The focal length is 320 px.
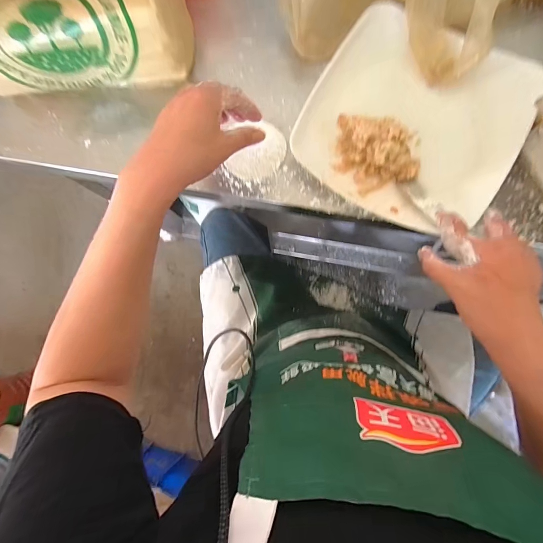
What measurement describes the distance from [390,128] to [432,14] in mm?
147

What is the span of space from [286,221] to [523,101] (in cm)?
66.8

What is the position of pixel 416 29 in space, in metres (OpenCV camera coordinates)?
(0.169, -0.283, 0.364)

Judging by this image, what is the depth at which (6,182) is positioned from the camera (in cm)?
130.8

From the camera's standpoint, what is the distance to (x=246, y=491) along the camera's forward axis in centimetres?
18.7

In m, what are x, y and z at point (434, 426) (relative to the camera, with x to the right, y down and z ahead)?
(0.122, 0.116, 0.237)

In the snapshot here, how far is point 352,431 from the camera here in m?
0.221

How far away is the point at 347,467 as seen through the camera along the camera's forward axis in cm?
19.4

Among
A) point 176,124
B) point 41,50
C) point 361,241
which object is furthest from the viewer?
point 361,241

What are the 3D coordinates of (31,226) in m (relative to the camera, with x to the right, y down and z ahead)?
(-1.013, -0.191, 1.378)

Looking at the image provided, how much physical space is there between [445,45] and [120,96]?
1.327 ft

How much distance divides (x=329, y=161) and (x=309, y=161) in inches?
1.14

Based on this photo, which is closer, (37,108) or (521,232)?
(521,232)

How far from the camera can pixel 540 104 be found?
321 mm

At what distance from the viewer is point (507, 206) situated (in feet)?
1.208

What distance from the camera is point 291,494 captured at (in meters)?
0.183

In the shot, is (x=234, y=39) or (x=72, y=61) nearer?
(x=72, y=61)

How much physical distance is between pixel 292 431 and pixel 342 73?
39.5 centimetres

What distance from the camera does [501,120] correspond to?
1.164 feet

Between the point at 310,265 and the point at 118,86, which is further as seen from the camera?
the point at 310,265

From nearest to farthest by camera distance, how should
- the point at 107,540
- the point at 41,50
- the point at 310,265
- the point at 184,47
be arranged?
the point at 107,540
the point at 41,50
the point at 184,47
the point at 310,265

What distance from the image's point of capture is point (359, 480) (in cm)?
18.7

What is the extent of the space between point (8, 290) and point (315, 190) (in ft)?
5.005
